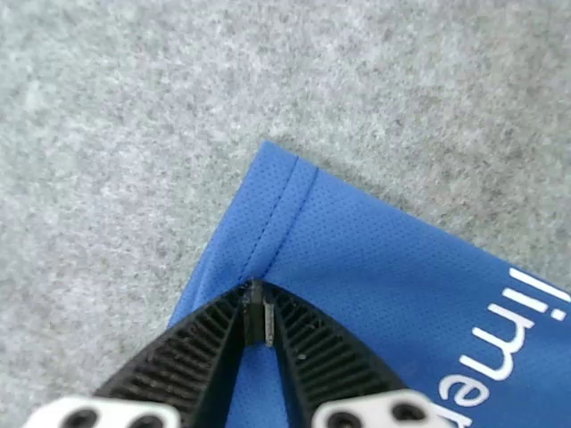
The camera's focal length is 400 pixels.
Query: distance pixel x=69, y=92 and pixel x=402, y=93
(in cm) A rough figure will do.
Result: Approximately 9 cm
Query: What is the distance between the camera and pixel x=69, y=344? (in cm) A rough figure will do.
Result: Approximately 12 cm
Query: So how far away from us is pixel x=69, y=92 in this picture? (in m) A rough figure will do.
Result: Approximately 0.11 m
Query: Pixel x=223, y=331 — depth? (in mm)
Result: Approximately 97 mm
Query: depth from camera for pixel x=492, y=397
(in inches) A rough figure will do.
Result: Approximately 5 in
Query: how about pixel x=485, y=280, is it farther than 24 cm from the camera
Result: No
